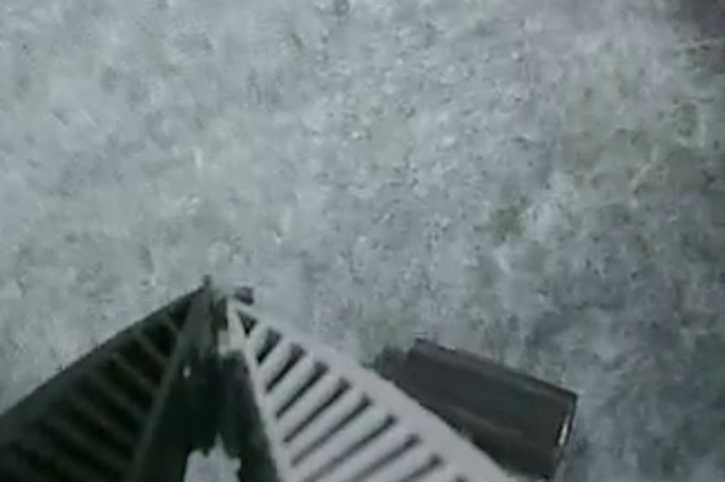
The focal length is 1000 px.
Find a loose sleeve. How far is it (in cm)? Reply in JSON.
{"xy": [478, 405], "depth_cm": 19.1}
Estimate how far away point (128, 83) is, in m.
0.277
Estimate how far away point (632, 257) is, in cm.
21.8
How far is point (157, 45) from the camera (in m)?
0.284
